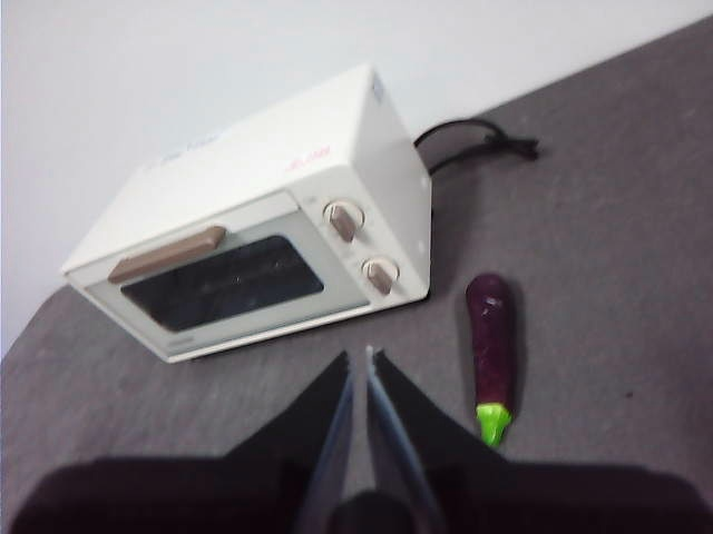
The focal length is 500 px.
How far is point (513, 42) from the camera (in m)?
0.72
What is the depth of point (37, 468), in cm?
66.1
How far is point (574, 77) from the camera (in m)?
0.74
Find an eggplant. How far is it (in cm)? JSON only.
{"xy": [488, 295], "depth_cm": 45.7}
